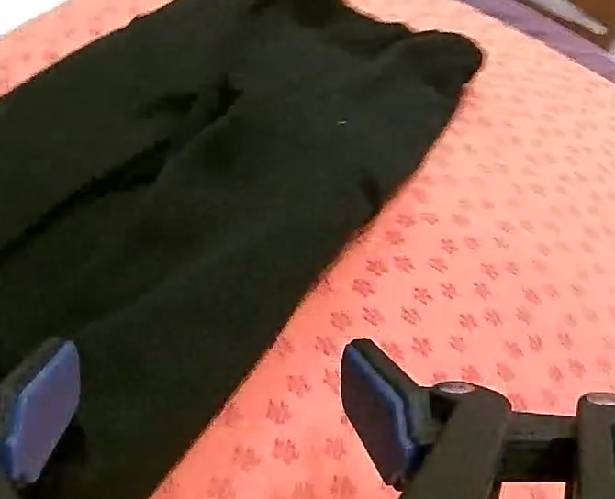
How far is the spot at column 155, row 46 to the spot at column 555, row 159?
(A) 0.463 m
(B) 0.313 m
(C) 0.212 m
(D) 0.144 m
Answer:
(B)
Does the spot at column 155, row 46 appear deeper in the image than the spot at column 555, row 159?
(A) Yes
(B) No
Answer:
(B)
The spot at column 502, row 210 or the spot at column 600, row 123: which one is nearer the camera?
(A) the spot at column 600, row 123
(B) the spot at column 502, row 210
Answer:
(B)
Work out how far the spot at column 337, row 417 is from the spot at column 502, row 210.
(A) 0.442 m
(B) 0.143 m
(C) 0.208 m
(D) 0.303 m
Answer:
(C)
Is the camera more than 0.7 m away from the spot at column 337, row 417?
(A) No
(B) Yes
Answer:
(A)
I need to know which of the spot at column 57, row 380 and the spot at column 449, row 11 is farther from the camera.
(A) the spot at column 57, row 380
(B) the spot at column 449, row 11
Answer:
(B)
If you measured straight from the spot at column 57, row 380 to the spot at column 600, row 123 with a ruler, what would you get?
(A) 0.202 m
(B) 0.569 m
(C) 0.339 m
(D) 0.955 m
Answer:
(B)
